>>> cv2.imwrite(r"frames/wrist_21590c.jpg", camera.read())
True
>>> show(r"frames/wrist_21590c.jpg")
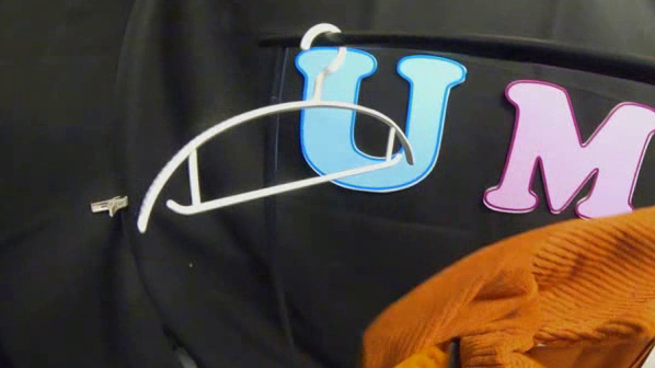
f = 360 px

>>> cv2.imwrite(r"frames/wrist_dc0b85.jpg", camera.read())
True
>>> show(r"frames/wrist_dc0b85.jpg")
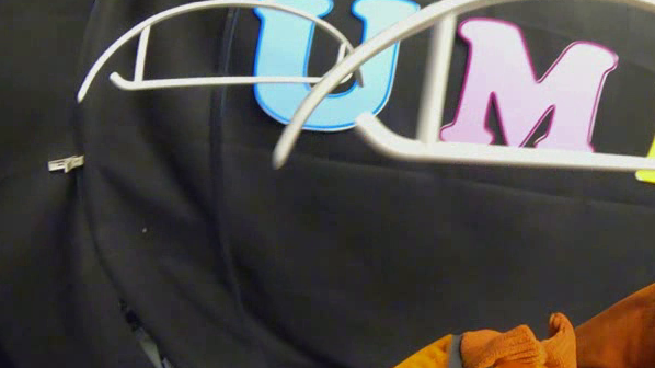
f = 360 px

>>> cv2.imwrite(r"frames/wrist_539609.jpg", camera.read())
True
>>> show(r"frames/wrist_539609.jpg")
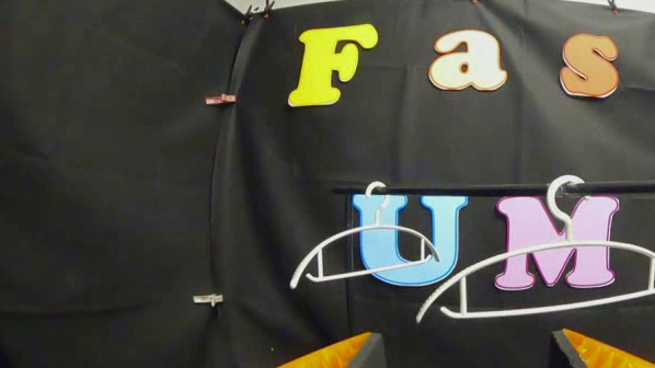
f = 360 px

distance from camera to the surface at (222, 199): 1150 mm.
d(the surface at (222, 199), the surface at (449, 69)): 854 mm.
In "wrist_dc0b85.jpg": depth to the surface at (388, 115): 645 mm.
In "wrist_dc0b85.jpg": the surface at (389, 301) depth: 796 mm.
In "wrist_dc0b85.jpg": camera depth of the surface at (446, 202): 670 mm.
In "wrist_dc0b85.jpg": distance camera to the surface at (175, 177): 788 mm.
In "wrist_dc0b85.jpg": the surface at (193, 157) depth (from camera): 757 mm.
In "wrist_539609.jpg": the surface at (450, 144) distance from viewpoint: 917 mm.
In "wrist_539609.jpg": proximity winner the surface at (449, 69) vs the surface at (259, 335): The surface at (449, 69).
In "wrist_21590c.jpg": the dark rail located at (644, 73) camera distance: 119 mm.
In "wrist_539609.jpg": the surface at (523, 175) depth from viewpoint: 834 mm.
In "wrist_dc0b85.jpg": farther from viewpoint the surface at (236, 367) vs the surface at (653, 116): The surface at (236, 367).
